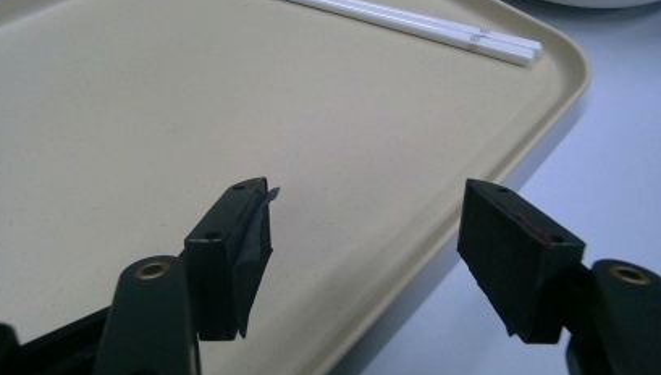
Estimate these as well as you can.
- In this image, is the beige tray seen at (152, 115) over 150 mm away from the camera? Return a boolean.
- True
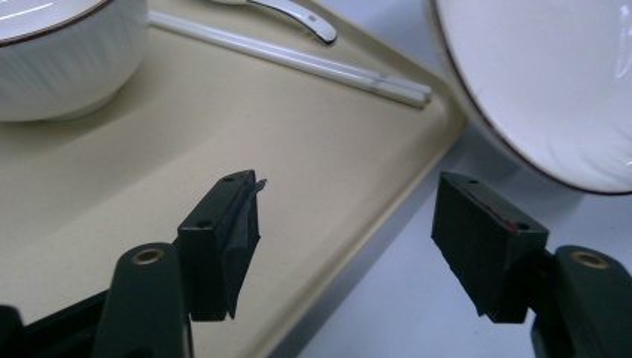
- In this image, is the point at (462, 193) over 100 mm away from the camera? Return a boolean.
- False
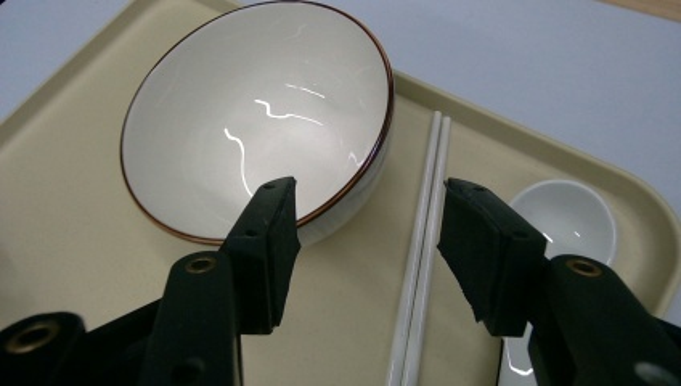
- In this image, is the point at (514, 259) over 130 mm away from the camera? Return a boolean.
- False
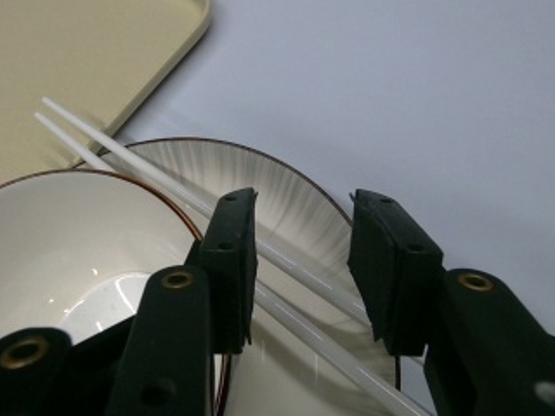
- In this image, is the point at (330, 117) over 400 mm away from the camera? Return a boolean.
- False
